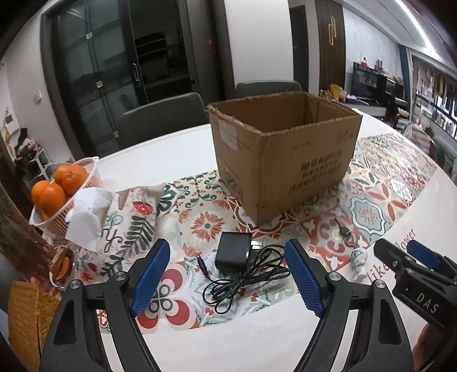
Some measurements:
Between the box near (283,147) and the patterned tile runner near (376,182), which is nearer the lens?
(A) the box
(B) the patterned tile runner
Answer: (A)
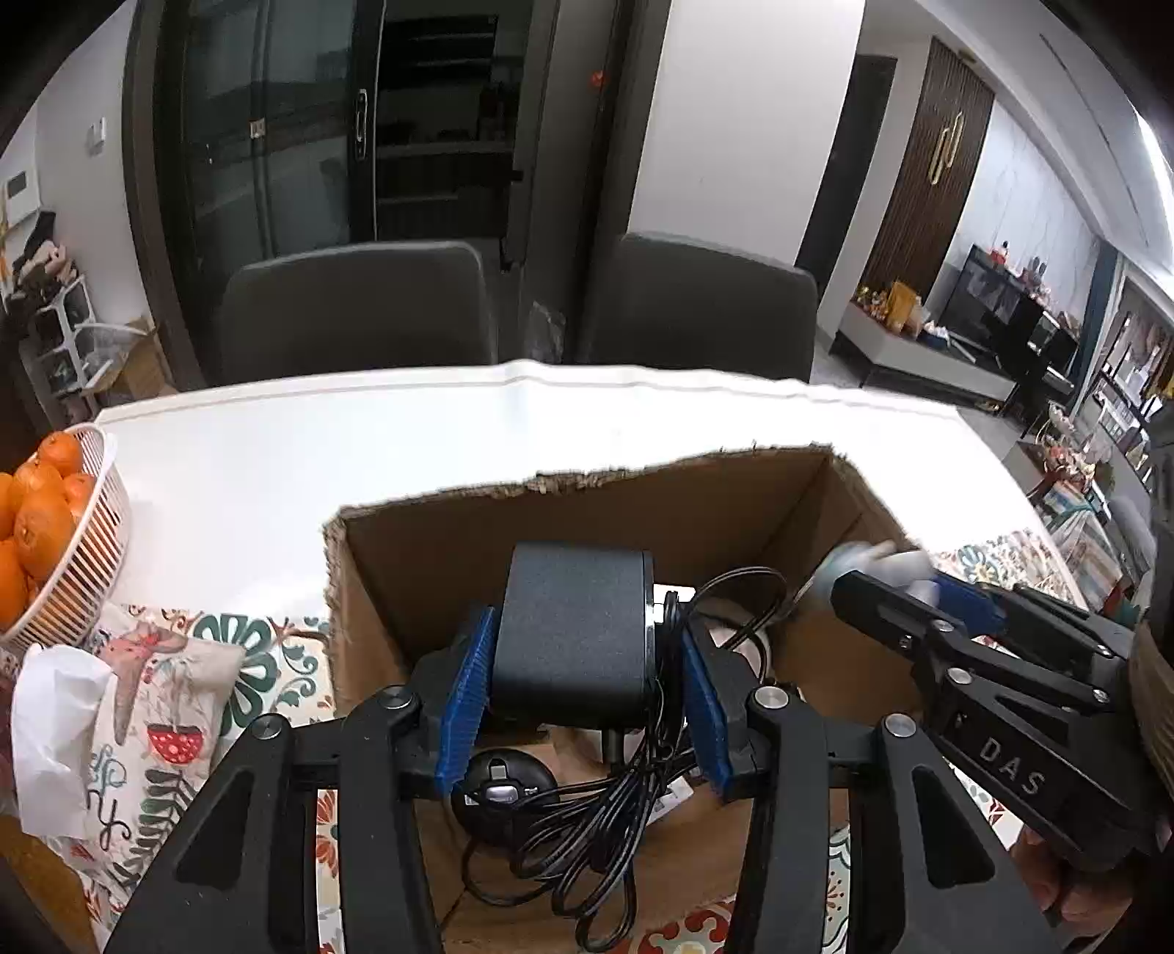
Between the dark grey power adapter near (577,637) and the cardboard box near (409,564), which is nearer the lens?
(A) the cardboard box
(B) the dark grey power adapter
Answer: (B)
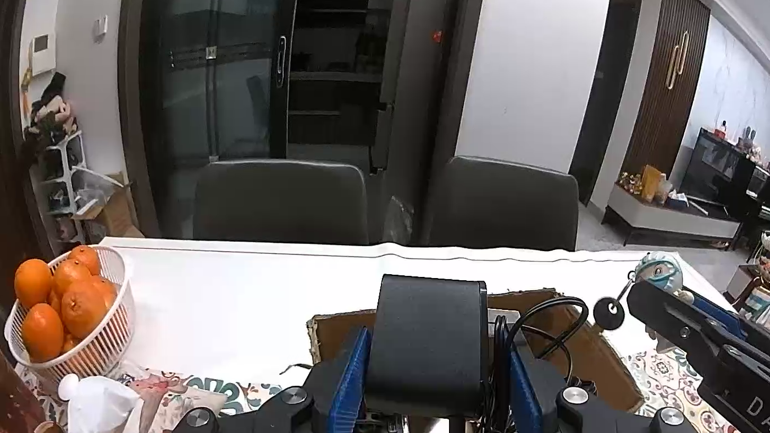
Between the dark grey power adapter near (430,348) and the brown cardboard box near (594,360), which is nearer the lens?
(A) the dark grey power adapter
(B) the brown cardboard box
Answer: (A)
